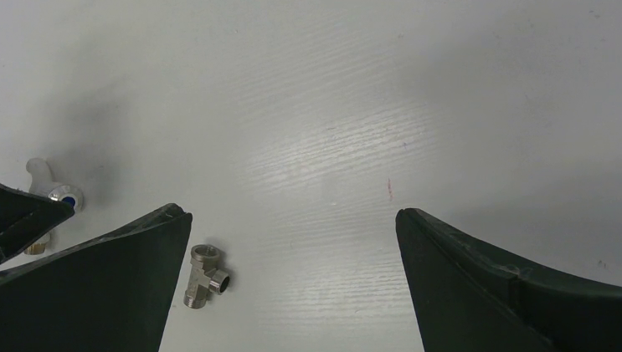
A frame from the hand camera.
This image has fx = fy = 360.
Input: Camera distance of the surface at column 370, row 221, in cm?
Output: 27.9cm
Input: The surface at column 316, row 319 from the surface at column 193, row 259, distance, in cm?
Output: 11.7cm
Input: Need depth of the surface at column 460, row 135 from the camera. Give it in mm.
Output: 255mm
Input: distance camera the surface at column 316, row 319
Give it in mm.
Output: 297mm
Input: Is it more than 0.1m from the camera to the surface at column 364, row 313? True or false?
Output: true
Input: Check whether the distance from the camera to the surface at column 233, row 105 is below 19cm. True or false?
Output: false
